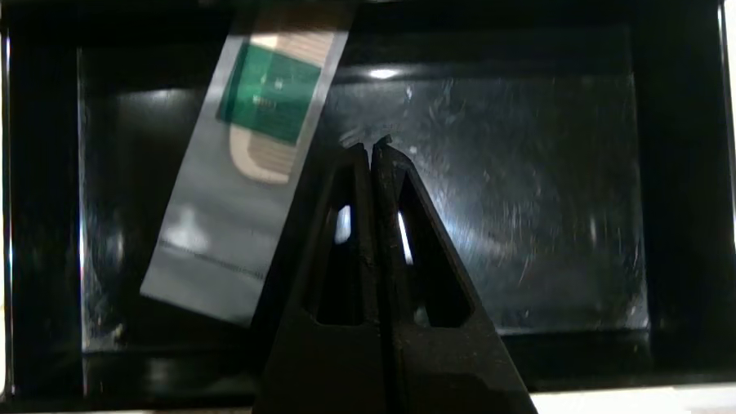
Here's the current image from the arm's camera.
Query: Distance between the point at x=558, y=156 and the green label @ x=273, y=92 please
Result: approx. 10.4 cm
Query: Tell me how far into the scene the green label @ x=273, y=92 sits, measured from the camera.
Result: approx. 17.7 cm
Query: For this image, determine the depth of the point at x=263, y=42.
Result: approx. 17.4 cm
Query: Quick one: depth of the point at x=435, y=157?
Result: approx. 19.1 cm
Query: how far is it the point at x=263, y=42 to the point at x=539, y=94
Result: approx. 10.0 cm
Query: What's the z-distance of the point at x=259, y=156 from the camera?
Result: approx. 17.9 cm
